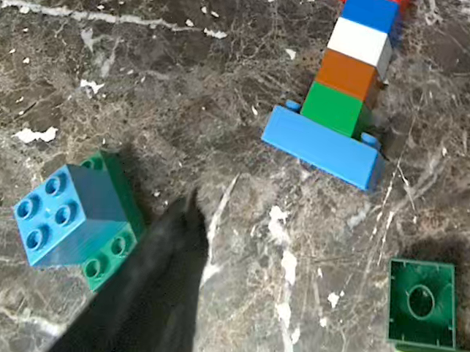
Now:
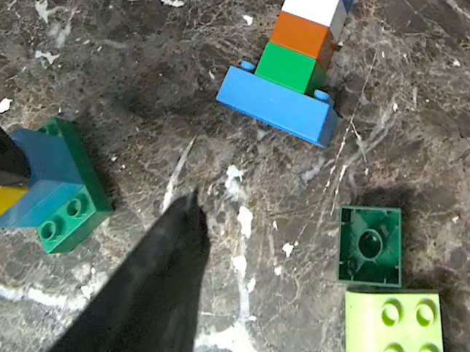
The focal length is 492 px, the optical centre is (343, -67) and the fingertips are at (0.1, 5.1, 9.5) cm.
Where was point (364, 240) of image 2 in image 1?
[415, 296]
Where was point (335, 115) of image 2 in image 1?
[382, 159]
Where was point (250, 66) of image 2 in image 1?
[295, 104]
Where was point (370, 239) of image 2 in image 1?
[422, 295]
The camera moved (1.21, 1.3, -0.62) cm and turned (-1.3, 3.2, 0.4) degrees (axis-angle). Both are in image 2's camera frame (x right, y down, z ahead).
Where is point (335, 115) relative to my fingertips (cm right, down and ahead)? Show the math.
Same point in image 1: (382, 159)
Lens distortion: small, but non-square pixels can throw off triangulation
Estimated depth: about 28.8 cm
Right of the camera: about -0.4 cm
Down from the camera: about 9.9 cm
From the fingertips = (right, down, depth) - fingertips = (-0.4, 9.9, 28.8) - (0.1, 5.1, 9.5) = (-0.5, 4.8, 19.3) cm
Would the fingertips close on that exact spot? no
